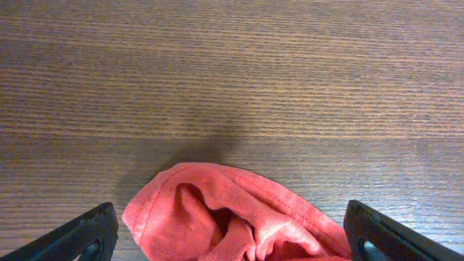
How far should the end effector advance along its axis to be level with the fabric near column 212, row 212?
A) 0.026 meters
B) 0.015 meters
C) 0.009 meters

A

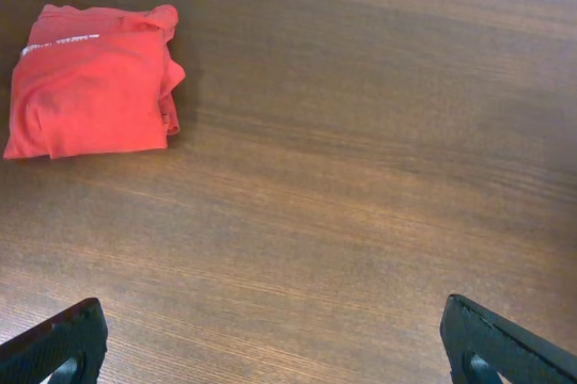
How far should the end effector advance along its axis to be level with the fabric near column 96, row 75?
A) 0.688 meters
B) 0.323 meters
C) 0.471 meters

B

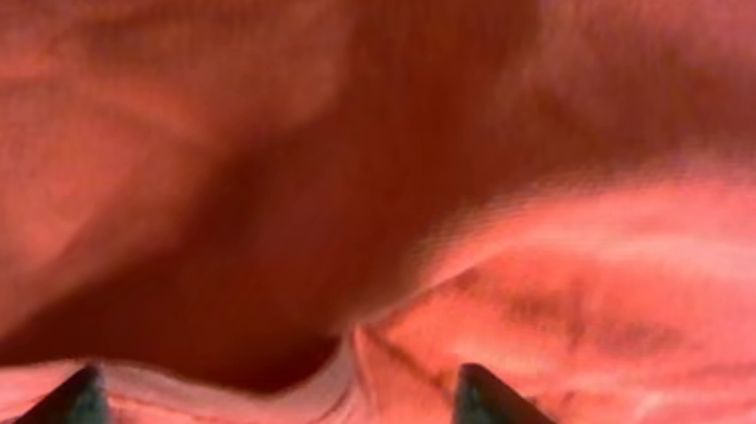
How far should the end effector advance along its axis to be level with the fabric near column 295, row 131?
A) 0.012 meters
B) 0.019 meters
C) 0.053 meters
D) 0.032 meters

D

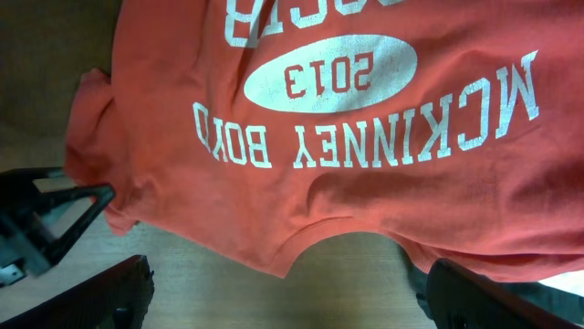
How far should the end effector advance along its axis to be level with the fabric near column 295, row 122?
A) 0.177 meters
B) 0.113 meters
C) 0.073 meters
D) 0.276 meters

A

